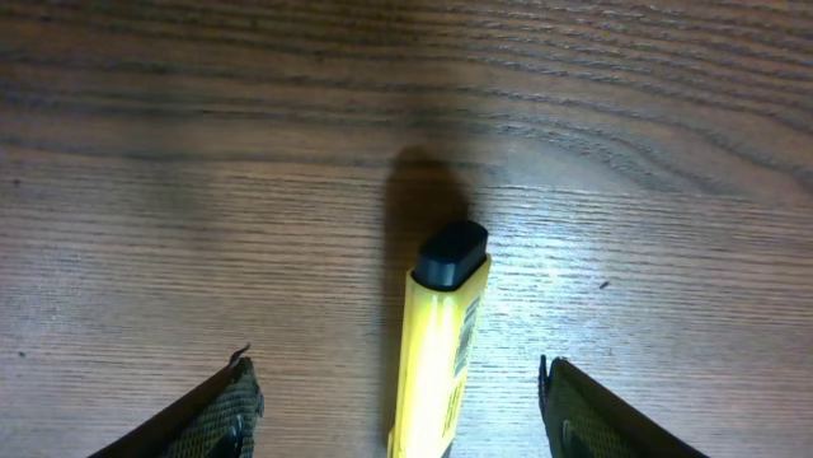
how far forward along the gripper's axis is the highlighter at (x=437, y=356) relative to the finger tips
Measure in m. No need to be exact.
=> 0.01 metres
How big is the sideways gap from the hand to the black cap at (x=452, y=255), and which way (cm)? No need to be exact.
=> right: 1 centimetre
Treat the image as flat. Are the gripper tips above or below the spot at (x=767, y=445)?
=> above
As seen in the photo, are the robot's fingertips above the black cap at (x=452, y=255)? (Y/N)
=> N
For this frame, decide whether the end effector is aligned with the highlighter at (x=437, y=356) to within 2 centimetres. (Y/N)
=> Y
